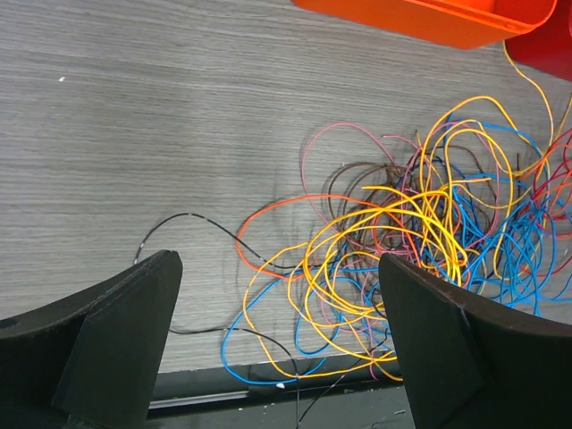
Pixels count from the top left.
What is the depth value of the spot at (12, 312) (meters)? 0.239 meters
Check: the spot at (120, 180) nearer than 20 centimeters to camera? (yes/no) no
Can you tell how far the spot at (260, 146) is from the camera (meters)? 0.262 meters
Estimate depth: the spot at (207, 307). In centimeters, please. 27.8 centimeters
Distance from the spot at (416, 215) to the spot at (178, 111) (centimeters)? 19.5 centimeters
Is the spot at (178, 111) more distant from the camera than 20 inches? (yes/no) no
